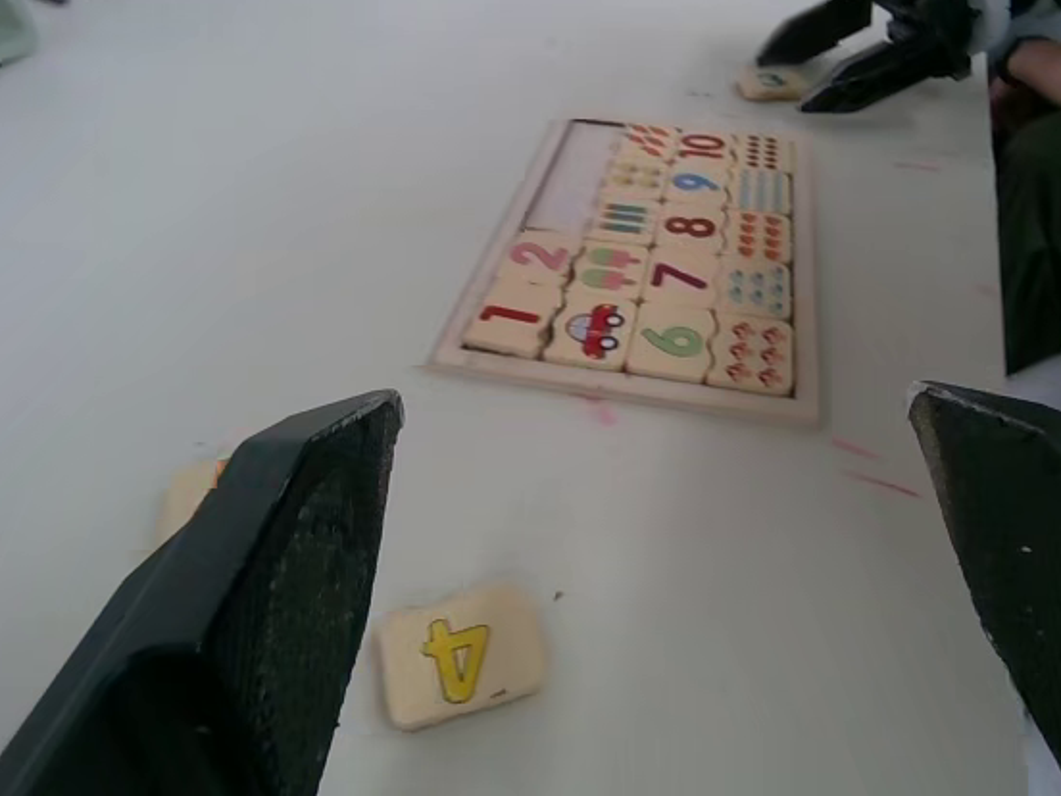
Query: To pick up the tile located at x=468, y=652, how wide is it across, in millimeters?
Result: Something like 38 mm.
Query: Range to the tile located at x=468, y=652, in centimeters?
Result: It's about 17 cm away.
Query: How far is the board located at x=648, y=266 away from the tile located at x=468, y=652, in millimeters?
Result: Around 164 mm, point to point.
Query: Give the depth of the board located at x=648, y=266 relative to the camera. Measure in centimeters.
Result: Depth: 29 cm.
